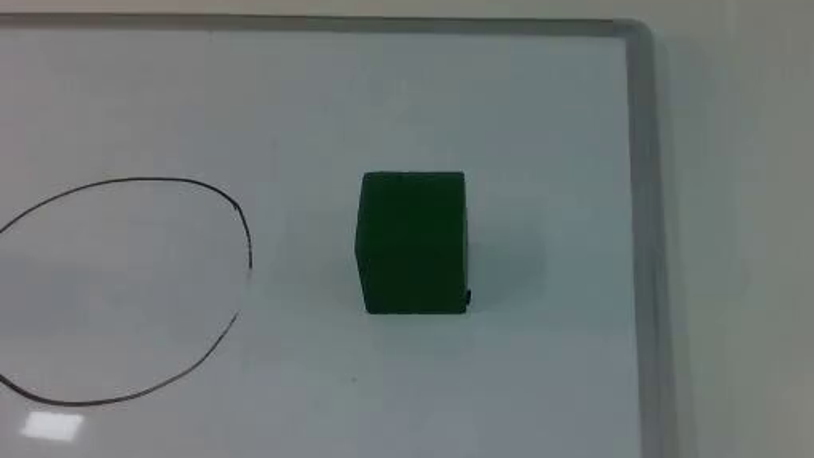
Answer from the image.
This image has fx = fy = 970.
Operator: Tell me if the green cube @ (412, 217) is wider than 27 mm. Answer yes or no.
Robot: Yes
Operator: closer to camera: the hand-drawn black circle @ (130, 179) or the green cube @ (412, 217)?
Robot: green cube
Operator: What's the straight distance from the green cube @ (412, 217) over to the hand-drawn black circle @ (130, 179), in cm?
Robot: 19.1
